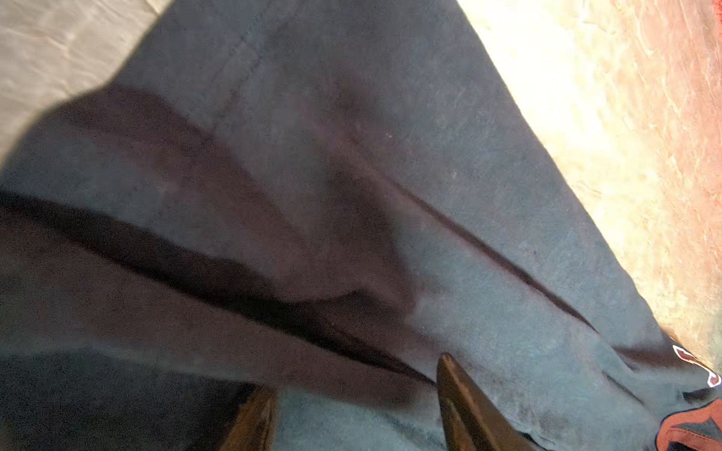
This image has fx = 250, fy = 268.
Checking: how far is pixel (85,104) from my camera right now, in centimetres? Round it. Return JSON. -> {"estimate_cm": 7}
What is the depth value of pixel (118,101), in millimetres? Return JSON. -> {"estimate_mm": 76}
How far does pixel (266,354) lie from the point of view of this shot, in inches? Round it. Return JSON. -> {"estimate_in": 3}
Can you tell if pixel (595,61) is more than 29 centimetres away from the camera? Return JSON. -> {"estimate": false}
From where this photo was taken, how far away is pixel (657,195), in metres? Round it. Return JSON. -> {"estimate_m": 0.23}
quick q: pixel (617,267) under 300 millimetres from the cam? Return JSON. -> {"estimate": true}
